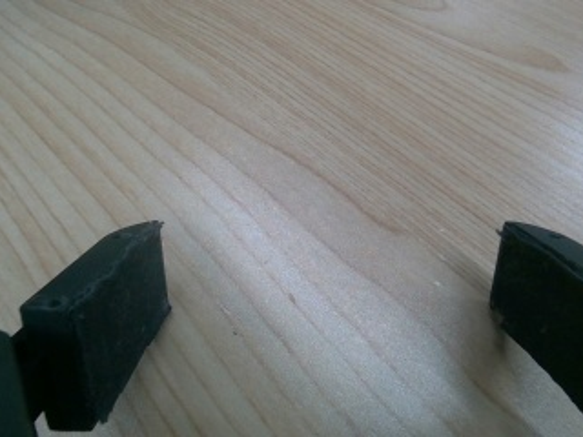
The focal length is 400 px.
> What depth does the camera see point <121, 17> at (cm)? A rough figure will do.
15cm or so.
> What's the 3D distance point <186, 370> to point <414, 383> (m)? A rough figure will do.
I get 0.05m.
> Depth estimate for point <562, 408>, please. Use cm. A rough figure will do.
The depth is 9cm.
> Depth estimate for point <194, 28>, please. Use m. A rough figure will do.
Somewhere near 0.15m.
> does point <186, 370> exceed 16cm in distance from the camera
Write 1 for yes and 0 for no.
0
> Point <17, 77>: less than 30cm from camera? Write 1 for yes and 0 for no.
1
